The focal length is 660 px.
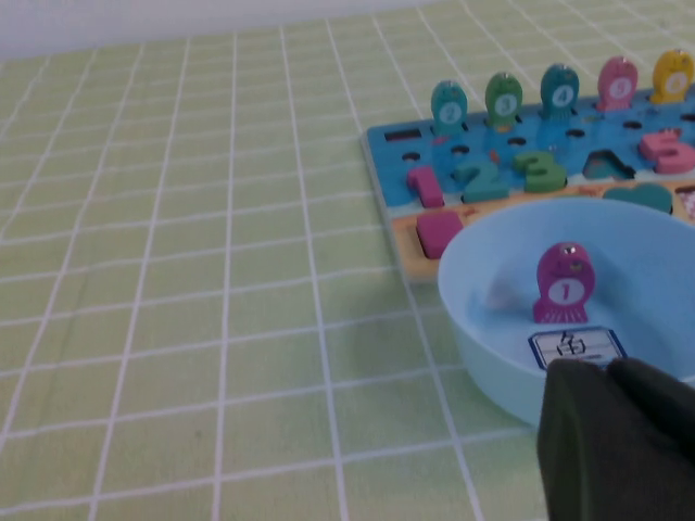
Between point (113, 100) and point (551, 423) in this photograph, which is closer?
point (551, 423)

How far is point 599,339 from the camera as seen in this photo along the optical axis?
0.349 m

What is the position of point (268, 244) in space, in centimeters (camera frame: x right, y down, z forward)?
(-5.6, -1.6, 46.1)

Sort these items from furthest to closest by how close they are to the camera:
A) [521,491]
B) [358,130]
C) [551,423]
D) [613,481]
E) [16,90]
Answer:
[16,90] > [358,130] > [521,491] > [551,423] > [613,481]

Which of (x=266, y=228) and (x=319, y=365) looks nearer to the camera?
(x=319, y=365)

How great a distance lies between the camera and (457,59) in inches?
26.78

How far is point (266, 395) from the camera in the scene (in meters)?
0.352

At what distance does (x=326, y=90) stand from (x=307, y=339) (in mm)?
352

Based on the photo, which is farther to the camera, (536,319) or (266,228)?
(266,228)

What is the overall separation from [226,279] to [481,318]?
0.561 feet

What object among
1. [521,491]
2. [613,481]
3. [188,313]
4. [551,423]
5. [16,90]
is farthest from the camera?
[16,90]

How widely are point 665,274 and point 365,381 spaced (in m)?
0.166

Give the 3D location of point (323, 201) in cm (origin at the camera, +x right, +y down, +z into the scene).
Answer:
(-2.0, -5.0, 49.7)

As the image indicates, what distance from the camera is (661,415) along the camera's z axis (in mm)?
93

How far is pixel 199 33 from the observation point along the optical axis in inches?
32.36

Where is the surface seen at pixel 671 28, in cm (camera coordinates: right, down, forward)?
(32.5, -24.2, 67.3)

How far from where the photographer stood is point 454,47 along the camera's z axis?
0.708 metres

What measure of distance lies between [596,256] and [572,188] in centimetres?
11.0

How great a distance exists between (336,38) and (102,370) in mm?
527

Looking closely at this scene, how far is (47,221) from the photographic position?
52.3 centimetres

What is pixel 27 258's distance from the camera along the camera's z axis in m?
0.484

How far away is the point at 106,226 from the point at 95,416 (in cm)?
19.5

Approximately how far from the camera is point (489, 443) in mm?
312
